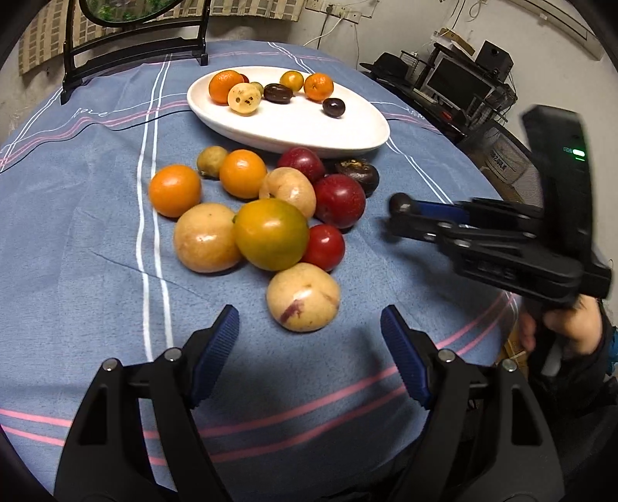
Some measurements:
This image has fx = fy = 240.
Operator: With a gradient filter shading the upper part of the frame, which of the large orange mandarin at 219,86 or the pale yellow fruit at 303,297 receives heavier shading?
Robot: The large orange mandarin.
Operator: If rows were numbered upward starting from the bottom edge, which of the pale yellow fruit at 303,297 or the large orange mandarin at 219,86 would be in a lower-numbered row?
Robot: The pale yellow fruit.
